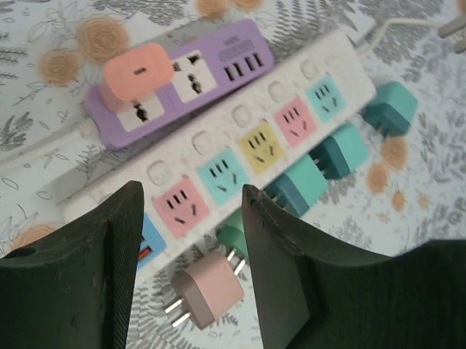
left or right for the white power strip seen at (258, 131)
right
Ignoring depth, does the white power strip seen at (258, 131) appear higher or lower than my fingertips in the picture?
higher
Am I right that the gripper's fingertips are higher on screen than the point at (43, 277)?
yes
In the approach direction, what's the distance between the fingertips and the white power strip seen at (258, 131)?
11.1 centimetres
